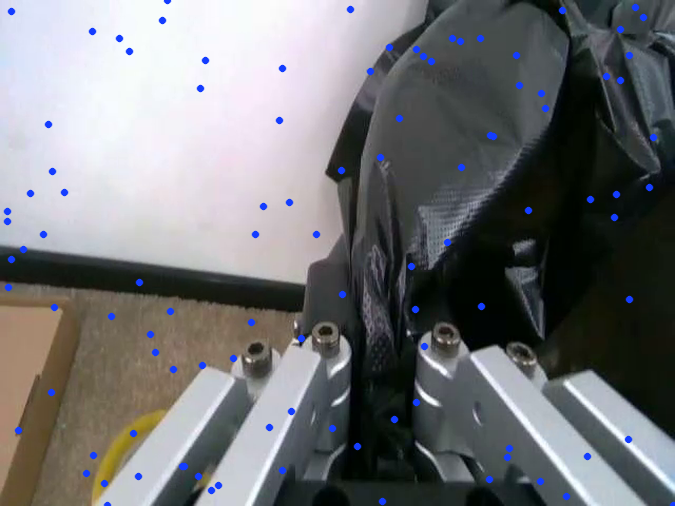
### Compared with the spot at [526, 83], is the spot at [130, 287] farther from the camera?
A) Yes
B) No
A

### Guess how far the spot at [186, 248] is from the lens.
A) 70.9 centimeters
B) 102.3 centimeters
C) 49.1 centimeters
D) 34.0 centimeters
C

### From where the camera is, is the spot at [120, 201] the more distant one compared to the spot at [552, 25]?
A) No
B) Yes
B

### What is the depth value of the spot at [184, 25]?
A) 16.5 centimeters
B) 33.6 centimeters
B

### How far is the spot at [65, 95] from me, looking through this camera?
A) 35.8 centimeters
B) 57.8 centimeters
A

